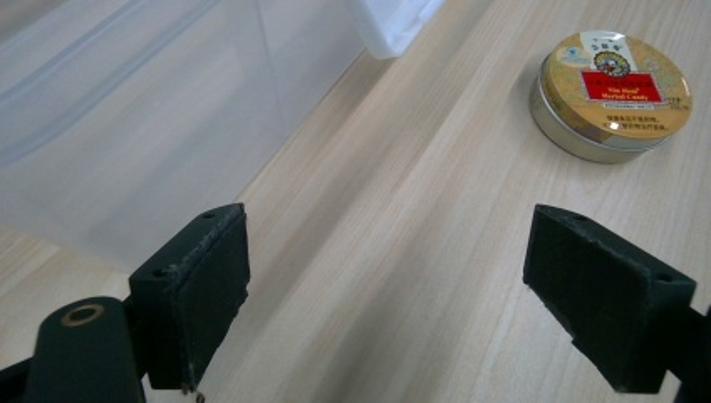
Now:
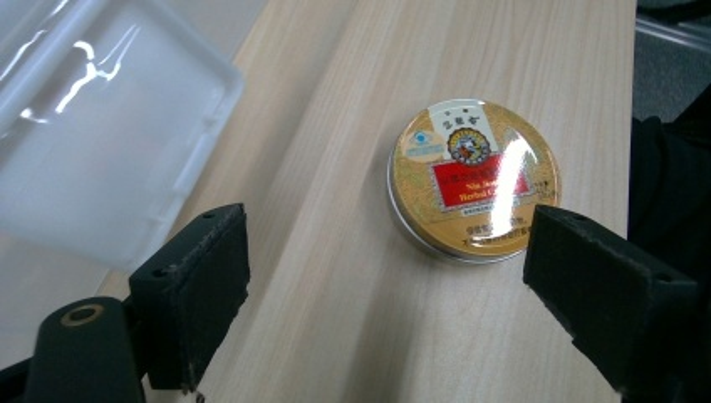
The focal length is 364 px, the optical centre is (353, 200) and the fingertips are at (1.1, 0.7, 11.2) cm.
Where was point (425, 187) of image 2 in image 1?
[574, 83]
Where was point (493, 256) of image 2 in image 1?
[630, 138]
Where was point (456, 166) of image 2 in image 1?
[600, 75]
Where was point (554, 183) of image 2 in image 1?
[686, 101]
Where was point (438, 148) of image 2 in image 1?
[586, 61]
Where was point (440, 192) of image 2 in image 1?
[586, 88]
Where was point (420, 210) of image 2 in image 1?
[569, 96]
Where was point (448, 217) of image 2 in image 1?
[592, 105]
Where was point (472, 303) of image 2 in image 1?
[595, 189]
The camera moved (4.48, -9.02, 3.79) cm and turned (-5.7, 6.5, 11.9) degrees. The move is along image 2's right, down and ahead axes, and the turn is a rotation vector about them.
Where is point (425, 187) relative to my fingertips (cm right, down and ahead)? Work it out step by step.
In image 1: (574, 83)
Lens distortion: small
Corrected for the turn = (574, 83) rotated by (5.7, -6.5, -11.9) degrees = (498, 11)
Disparity in y = 11 − 187 = -176 px
Pixels from centre = 11 − 200 = -189 px
Depth = (focal length × move down − pixels from centre × move ahead) ÷ disparity = (364 × (-9.02) − (-189) × 3.79) ÷ (-176) = (-3283.28 − (-716.31)) ÷ (-176) = -2566.97 ÷ (-176) = 14.6 cm
Right of the camera = (x − centre x) × depth ÷ focal length = (425 − 353) × 14.6 ÷ 364 = 2.9 cm
Down from the camera = (y − centre y) × depth ÷ focal length = (187 − 200) × 14.6 ÷ 364 = -0.5 cm
Offset = (right, down, depth) − fingertips = (2.9, -0.5, 14.6) − (1.1, 0.7, 11.2) = (1.8, -1.2, 3.4) cm
If I closed now, would that point be between the fingertips? no
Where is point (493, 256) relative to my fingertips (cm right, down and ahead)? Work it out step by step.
In image 1: (630, 138)
Lens distortion: small
Corrected for the turn = (630, 138) rotated by (5.7, -6.5, -11.9) degrees = (556, 56)
Disparity in y = 56 − 256 = -200 px
Pixels from centre = 56 − 200 = -144 px
Depth = (focal length × move down − pixels from centre × move ahead) ÷ disparity = (364 × (-9.02) − (-144) × 3.79) ÷ (-200) = (-3283.28 − (-545.76)) ÷ (-200) = -2737.52 ÷ (-200) = 13.7 cm
Right of the camera = (x − centre x) × depth ÷ focal length = (493 − 353) × 13.7 ÷ 364 = 5.3 cm
Down from the camera = (y − centre y) × depth ÷ focal length = (256 − 200) × 13.7 ÷ 364 = 2.1 cm
Offset = (right, down, depth) − fingertips = (5.3, 2.1, 13.7) − (1.1, 0.7, 11.2) = (4.2, 1.4, 2.5) cm
If I closed now, would that point be between the fingertips? no
